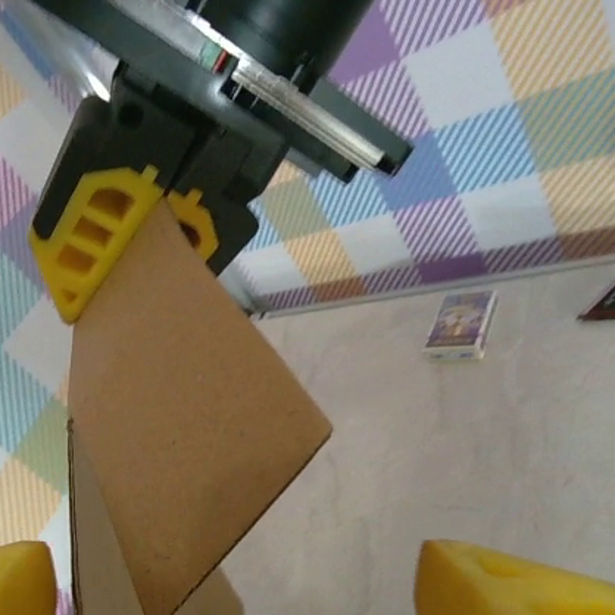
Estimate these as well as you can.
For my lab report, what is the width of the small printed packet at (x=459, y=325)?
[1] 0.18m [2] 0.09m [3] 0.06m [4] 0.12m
[3] 0.06m
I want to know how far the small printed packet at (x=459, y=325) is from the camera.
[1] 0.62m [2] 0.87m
[1] 0.62m
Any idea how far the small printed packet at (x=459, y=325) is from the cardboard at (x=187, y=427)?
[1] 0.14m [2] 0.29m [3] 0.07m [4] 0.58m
[4] 0.58m
